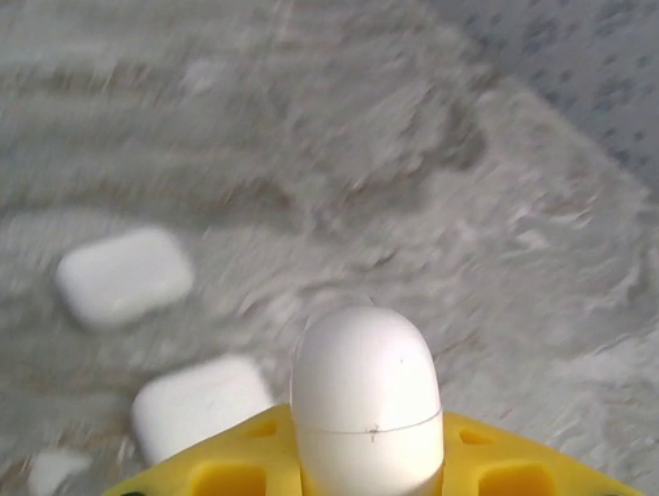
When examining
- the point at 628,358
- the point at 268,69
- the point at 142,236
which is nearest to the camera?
the point at 142,236

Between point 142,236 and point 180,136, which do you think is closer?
point 142,236

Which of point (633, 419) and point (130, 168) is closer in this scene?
point (130, 168)

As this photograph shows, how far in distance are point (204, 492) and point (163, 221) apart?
0.25m

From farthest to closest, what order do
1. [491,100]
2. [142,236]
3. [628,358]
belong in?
[491,100]
[628,358]
[142,236]

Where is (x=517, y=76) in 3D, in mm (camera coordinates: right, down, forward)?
(249, -227, 657)

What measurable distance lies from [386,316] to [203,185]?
27.3 cm

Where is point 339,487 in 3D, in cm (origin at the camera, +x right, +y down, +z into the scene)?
(0.1, 3.0, 6.4)

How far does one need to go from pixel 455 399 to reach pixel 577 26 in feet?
1.66

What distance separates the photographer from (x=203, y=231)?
0.31 m

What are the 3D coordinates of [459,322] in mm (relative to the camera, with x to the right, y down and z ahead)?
(88, 50, 338)

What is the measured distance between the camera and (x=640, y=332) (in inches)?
15.68

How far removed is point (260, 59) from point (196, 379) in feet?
0.96

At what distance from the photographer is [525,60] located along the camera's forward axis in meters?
0.64

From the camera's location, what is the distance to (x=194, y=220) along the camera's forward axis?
0.31 metres

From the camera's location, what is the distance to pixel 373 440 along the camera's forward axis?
0.209 ft

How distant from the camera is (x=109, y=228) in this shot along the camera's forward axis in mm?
290

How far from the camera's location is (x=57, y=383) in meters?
0.23

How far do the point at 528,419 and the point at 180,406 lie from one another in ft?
0.69

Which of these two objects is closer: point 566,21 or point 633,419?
point 633,419

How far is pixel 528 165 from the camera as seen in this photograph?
48.6cm

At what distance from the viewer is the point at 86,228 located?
28.5 centimetres

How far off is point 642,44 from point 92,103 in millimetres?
567
